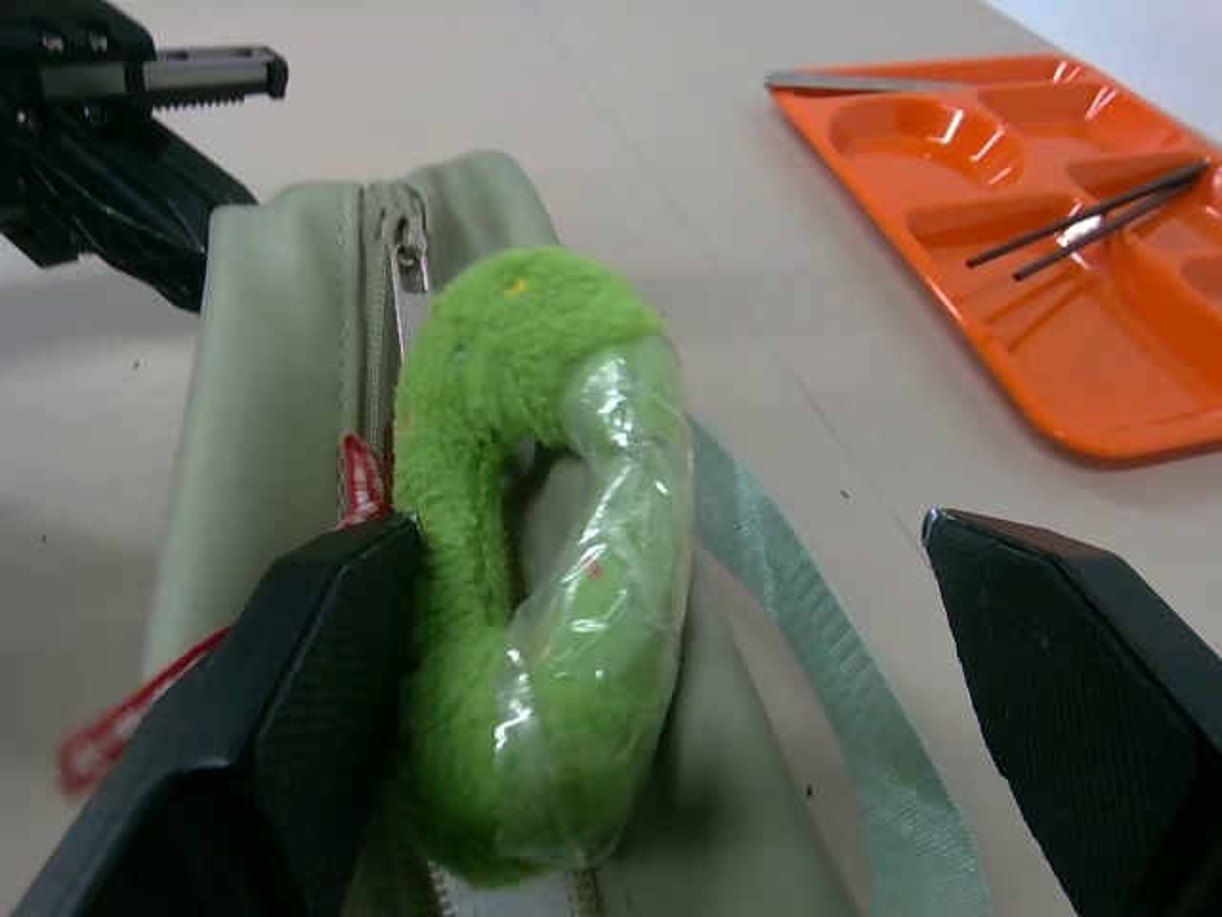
What's the distance to the fuzzy lime-green plush keychain from the camera position?
=> 0.078 metres, roughly.
How long is the fuzzy lime-green plush keychain in reality?
=> About 0.076 metres, I think.
